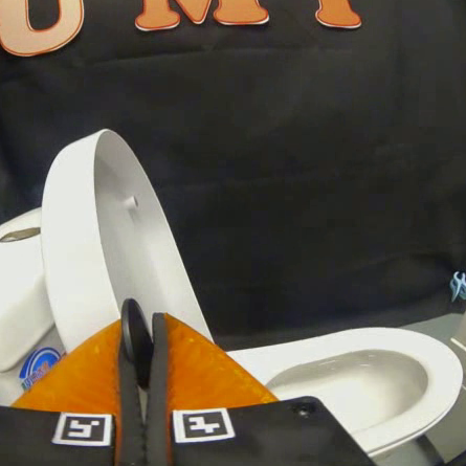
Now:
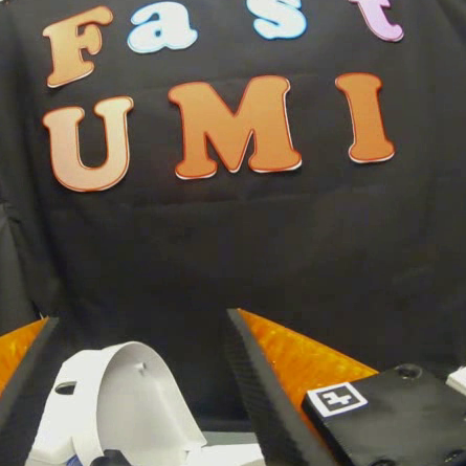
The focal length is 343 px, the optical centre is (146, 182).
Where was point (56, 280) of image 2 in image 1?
[4, 170]
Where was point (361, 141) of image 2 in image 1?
[328, 8]
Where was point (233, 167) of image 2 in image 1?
[197, 18]
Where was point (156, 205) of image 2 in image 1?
[114, 60]
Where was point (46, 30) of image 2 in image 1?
out of view
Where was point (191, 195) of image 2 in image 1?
[152, 47]
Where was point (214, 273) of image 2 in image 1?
[180, 138]
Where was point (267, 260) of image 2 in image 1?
[239, 121]
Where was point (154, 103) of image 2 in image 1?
out of view
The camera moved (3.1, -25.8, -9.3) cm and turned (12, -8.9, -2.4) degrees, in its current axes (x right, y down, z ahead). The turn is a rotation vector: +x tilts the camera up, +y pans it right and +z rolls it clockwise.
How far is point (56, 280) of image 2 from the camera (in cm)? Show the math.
Match in image 1: (4, 170)
Lens distortion: too large to triangulate
Depth: about 117.7 cm
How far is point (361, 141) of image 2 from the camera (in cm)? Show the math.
Match in image 1: (328, 8)
Lens distortion: too large to triangulate
Depth: about 90.2 cm
